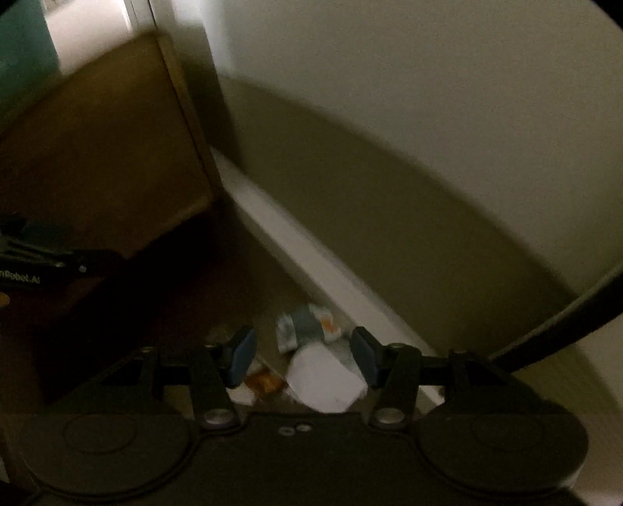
(1) Which sits further from the lens, the white baseboard at (272, 233) or the spot at pixel (403, 403)?
Solution: The white baseboard at (272, 233).
(2) Of the small orange scrap at (267, 382) and the brown wooden cabinet at (104, 155), which sits deeper in the scene?
Solution: The small orange scrap.
(3) Depth to the spot at pixel (276, 361), please. In centimeters, please. Roughly is fine. Write numbers in words.
Solution: Fifty centimetres.
(4) Tell me the distance from the camera to the spot at pixel (279, 441). In centimeters, please. Roughly is fine. Write numbers in words.
Solution: Five centimetres.
